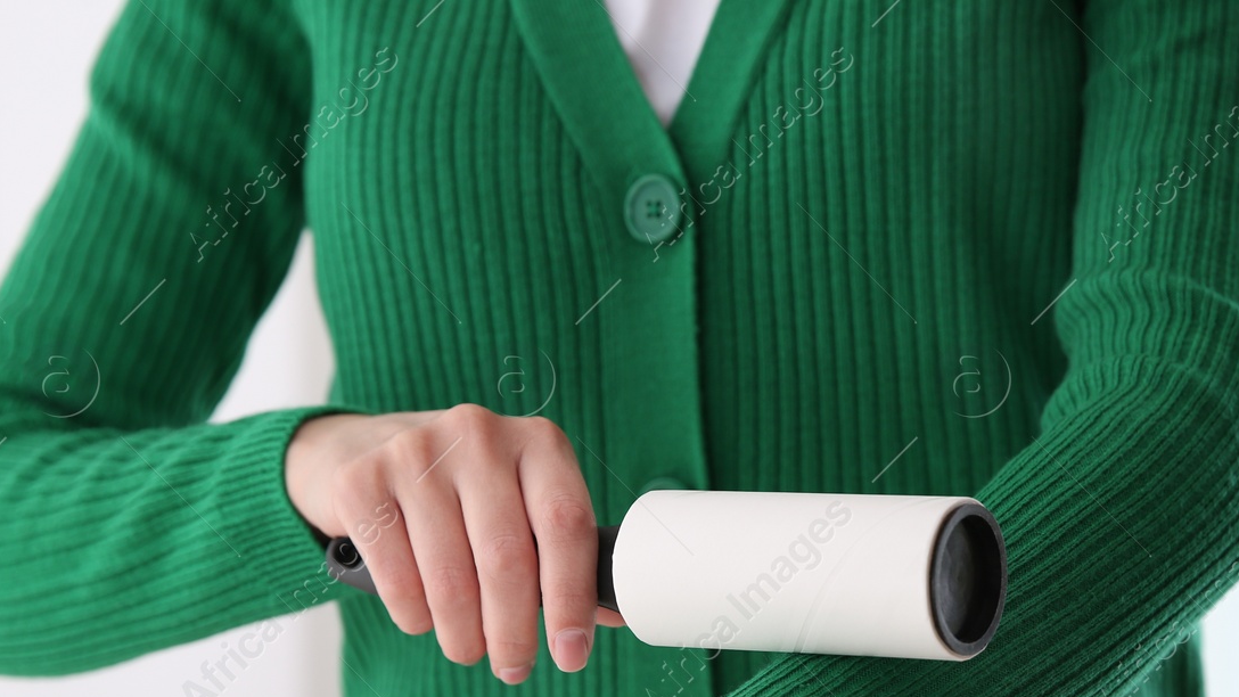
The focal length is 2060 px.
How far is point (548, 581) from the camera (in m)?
0.566
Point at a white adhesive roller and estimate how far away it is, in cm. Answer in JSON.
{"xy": [793, 573], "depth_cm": 53.2}
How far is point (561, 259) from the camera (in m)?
0.767
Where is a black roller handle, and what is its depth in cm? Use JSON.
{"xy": [361, 574], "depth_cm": 63.5}
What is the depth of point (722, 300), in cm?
76.7
